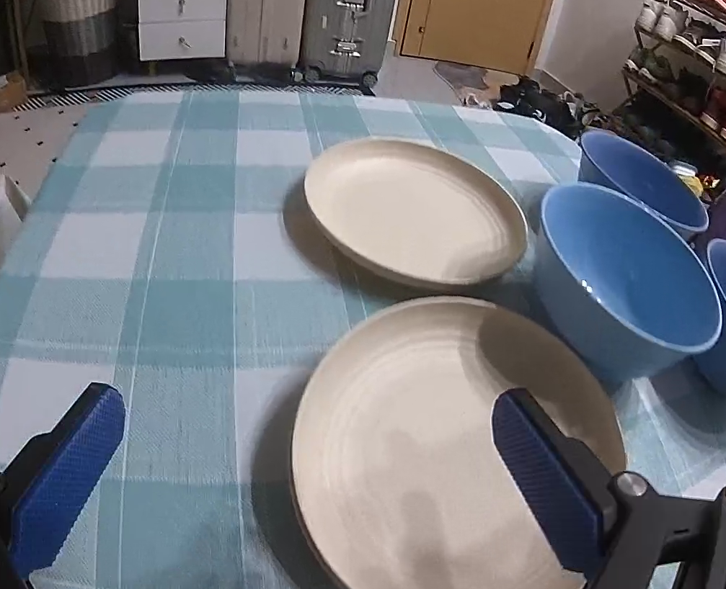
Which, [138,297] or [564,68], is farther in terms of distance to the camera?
[564,68]

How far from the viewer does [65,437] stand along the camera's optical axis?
0.235 ft

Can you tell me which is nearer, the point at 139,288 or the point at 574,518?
the point at 574,518

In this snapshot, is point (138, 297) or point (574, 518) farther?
point (138, 297)

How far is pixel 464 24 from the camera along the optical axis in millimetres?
2272

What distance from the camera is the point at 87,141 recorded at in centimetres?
42.8

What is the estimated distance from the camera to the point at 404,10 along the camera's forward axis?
216.3 cm

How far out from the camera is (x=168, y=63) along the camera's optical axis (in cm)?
179.4

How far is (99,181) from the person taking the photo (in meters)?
0.384

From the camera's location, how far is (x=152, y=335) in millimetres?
286

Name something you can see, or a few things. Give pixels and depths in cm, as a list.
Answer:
- big blue bowl [625,282]: 37.0 cm

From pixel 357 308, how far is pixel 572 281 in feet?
0.532

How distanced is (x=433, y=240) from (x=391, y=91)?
68.69 inches

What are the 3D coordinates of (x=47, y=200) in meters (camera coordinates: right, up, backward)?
(-0.312, 0.090, -0.349)

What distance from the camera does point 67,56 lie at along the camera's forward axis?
4.691 feet

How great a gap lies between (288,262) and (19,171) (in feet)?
4.544

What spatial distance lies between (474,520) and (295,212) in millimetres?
304

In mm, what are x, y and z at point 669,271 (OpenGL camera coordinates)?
(288, 15, -339)
